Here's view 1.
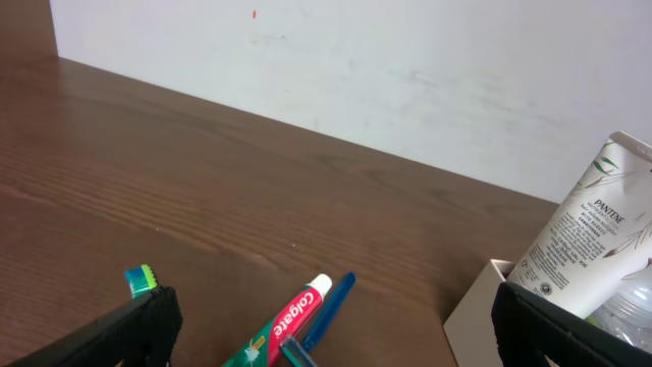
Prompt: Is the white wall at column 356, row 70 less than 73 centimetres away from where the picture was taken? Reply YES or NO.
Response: YES.

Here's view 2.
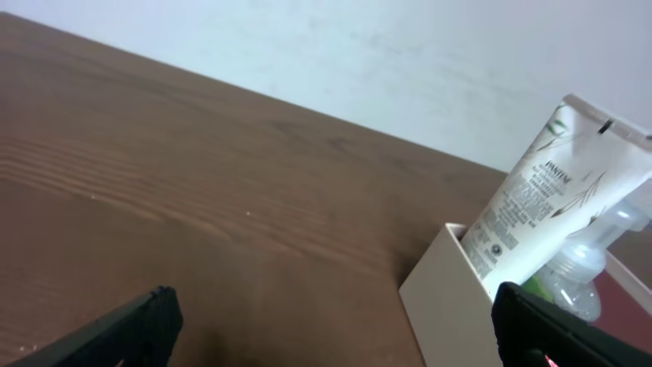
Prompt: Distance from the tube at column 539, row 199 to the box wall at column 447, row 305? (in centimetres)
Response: ~10 centimetres

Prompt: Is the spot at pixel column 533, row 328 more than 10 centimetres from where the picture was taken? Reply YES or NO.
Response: NO.

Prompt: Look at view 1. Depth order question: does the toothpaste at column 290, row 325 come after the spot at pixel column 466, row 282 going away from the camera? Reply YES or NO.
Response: NO.

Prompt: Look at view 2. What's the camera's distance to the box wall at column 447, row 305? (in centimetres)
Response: Approximately 25 centimetres.

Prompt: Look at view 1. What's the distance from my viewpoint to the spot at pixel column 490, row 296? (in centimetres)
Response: I'd estimate 26 centimetres.

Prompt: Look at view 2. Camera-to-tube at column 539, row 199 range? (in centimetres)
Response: 21 centimetres, roughly.

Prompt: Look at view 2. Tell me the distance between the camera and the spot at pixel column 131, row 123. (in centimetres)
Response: Maybe 40 centimetres.

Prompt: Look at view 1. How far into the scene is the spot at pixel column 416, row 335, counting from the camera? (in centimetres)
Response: The depth is 30 centimetres.

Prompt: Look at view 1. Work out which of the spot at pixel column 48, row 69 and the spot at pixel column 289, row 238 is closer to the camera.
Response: Pretty sure it's the spot at pixel column 289, row 238.

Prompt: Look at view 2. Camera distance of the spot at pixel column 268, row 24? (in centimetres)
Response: It's about 53 centimetres away.

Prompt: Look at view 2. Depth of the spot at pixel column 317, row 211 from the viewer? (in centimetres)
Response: Around 38 centimetres.

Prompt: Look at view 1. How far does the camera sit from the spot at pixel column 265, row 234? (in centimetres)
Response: I'd say 36 centimetres.

